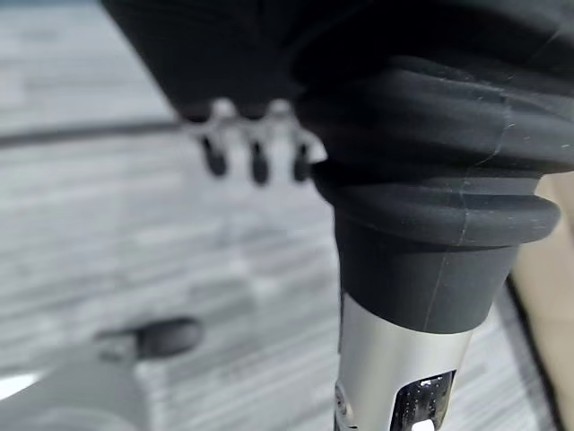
<question>I need to know: is the spot at x=169, y=406 over 30 centimeters from the camera? (yes/no)</question>
<answer>yes</answer>
<question>I need to know: is the spot at x=532, y=137 over 10 centimeters from the camera? (yes/no)</question>
<answer>no</answer>
<question>I need to know: is the spot at x=148, y=54 over 20 centimeters from the camera? (yes/no)</question>
<answer>no</answer>
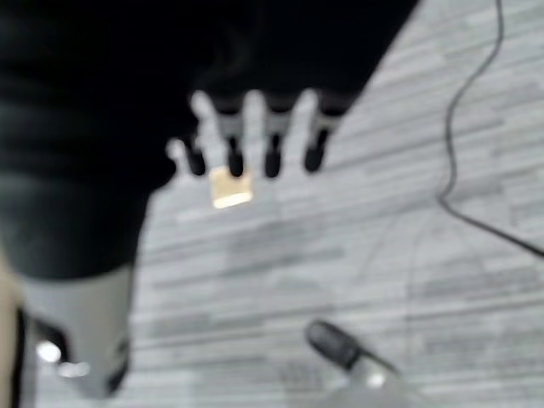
<question>I need to know: is the spot at x=490, y=334 over 99 centimeters from the camera? (yes/no)</question>
<answer>no</answer>
<question>I need to know: is the spot at x=501, y=337 over 40 centimeters from the camera? (yes/no)</question>
<answer>yes</answer>
<question>I need to know: is the spot at x=40, y=279 over 20 centimeters from the camera? (yes/no)</question>
<answer>no</answer>
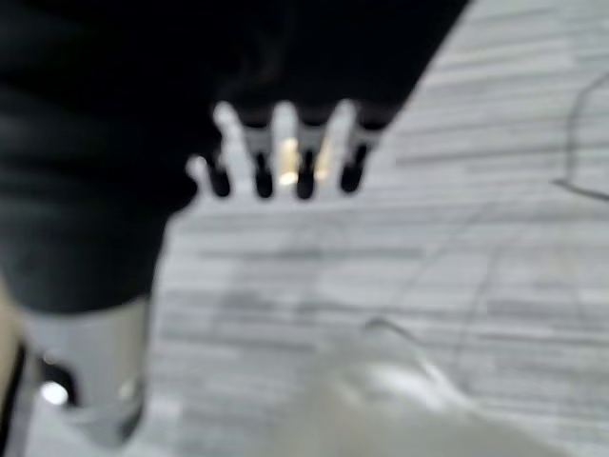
<question>I need to know: is the spot at x=482, y=371 over 88 centimeters from the camera? (yes/no)</question>
<answer>no</answer>
<question>I need to know: is the spot at x=277, y=62 over 10 centimeters from the camera? (yes/no)</question>
<answer>no</answer>
<question>I need to know: is the spot at x=153, y=433 over 100 centimeters from the camera? (yes/no)</question>
<answer>no</answer>
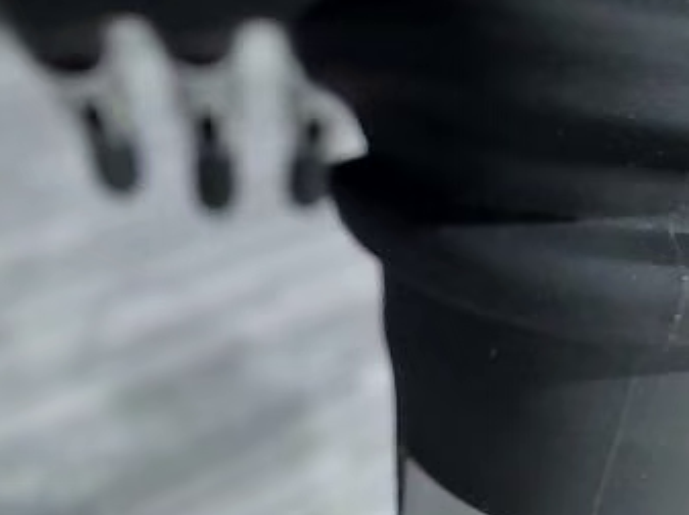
<question>I need to know: is the spot at x=105, y=276 over 130 centimeters from the camera? (yes/no)</question>
<answer>no</answer>
<question>I need to know: is the spot at x=518, y=274 over 4 centimeters from the camera? (yes/no)</question>
<answer>yes</answer>
<question>I need to know: is the spot at x=148, y=509 over 100 centimeters from the camera? (yes/no)</question>
<answer>no</answer>
